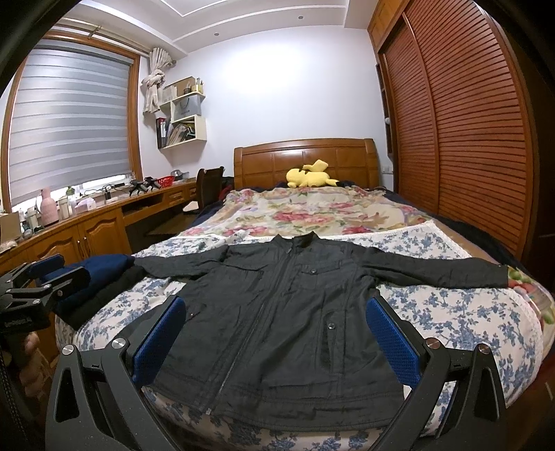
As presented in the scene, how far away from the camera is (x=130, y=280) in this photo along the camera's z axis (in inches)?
21.02

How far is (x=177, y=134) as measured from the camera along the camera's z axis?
189.5 centimetres

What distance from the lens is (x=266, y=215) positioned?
1.26 m

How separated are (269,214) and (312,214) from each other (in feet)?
0.84

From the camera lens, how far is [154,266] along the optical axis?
0.61 meters

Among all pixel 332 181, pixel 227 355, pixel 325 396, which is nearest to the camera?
pixel 325 396

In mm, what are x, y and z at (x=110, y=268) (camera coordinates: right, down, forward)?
(-480, 92, 474)

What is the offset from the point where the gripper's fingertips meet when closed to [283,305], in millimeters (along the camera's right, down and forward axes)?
(11, 99, 277)

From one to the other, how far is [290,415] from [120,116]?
90.83 inches

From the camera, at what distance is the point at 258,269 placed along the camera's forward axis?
1.970ft

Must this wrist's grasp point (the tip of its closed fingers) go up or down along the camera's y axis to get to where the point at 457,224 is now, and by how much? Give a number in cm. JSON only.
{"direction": "up", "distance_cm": 8.4}

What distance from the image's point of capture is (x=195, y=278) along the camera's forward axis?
563 mm

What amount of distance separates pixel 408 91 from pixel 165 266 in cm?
169.0

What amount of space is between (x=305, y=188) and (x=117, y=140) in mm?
1789

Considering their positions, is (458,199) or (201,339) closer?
(201,339)

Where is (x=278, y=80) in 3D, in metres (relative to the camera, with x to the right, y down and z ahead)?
(0.016, -1.591, 1.753)

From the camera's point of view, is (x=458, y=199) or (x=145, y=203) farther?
(x=145, y=203)

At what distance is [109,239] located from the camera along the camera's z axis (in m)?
1.02

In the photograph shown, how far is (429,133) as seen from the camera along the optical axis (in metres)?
0.88

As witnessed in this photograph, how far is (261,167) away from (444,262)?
5.941 ft

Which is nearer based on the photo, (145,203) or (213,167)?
(145,203)

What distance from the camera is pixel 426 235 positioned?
0.64 meters

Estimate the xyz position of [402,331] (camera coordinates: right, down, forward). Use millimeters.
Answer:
(52, 40, 72)

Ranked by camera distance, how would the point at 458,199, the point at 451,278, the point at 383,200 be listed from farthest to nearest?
the point at 383,200 > the point at 458,199 > the point at 451,278

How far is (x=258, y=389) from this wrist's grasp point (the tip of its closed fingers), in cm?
19.2

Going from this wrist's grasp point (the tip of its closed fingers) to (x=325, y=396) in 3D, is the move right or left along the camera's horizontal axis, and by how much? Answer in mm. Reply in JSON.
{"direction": "right", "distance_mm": 61}

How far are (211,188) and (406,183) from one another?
4.939ft
